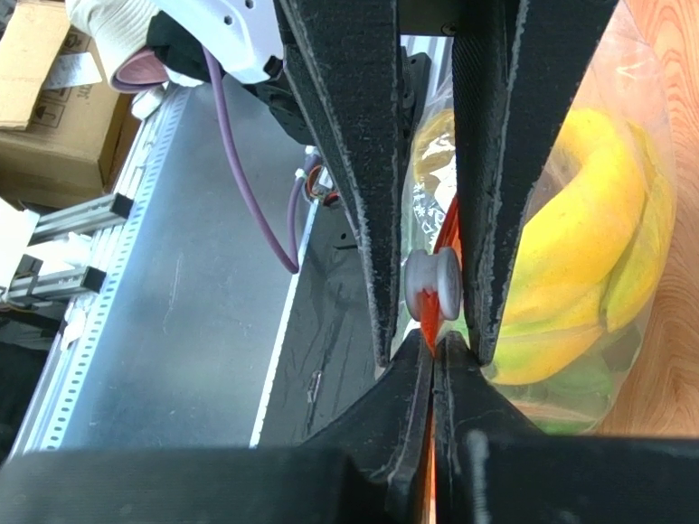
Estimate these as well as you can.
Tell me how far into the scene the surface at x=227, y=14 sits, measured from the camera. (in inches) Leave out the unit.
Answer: 15.3
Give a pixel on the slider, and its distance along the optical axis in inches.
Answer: x=431, y=285, 4.8 inches
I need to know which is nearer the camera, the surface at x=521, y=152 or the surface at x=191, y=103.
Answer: surface at x=521, y=152
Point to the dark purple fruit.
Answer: Not in the image
